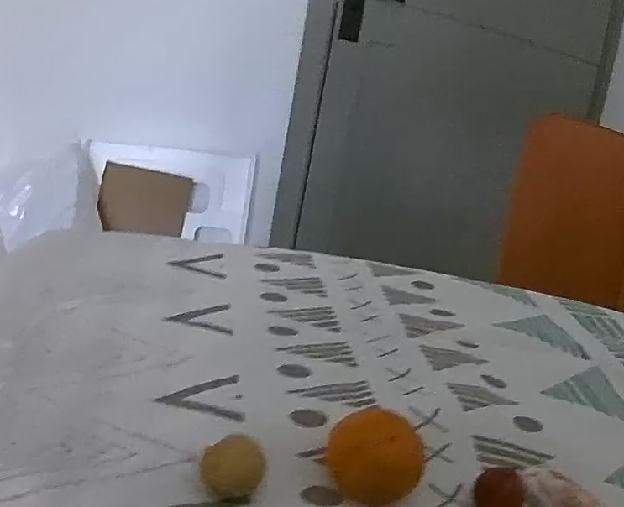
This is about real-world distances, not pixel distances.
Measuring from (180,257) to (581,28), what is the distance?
1.607m

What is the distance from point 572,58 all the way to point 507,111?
26.8cm

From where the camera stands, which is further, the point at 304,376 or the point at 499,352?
the point at 499,352

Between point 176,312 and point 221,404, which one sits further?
point 176,312

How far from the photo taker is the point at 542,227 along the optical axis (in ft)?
2.384

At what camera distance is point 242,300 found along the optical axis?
0.406 m

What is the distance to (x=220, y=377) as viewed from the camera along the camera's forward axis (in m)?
0.316

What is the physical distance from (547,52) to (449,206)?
54.6cm

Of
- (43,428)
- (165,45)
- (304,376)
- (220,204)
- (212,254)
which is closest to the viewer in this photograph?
(43,428)

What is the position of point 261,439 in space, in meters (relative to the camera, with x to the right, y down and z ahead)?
(-0.022, 0.084, 0.274)

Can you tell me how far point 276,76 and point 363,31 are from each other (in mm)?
259

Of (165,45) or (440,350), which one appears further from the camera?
(165,45)

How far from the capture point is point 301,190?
5.624ft

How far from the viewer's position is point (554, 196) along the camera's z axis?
0.740 metres

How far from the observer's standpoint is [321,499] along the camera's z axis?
0.248 metres

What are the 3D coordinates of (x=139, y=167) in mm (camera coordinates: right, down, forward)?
(-452, -240, 1621)

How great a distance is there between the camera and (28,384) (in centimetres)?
28.0

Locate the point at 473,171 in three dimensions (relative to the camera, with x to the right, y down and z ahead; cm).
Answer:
(45.8, -24.3, 173.7)

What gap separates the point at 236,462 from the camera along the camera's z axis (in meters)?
0.233

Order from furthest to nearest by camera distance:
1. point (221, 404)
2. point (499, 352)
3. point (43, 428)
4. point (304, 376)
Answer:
point (499, 352) > point (304, 376) > point (221, 404) > point (43, 428)

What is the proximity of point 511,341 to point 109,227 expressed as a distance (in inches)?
54.89

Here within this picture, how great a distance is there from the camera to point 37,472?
224 mm

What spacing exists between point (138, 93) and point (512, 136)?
103.2 centimetres
